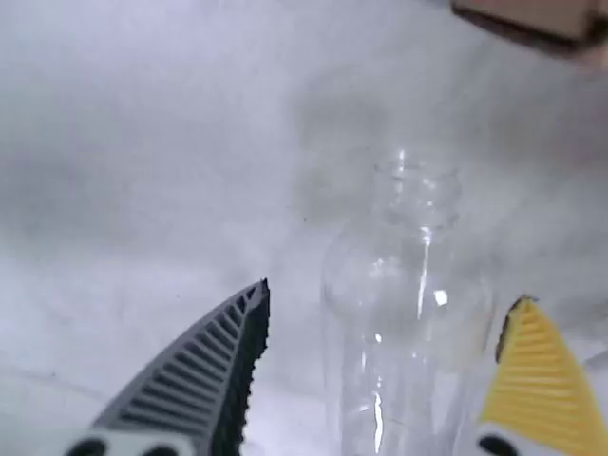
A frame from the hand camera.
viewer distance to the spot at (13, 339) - 14.6 centimetres
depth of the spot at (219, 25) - 9.8 centimetres
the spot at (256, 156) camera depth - 11.4 centimetres
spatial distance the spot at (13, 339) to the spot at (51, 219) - 5.4 centimetres
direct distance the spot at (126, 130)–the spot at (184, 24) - 3.1 centimetres
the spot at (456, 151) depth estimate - 11.6 centimetres
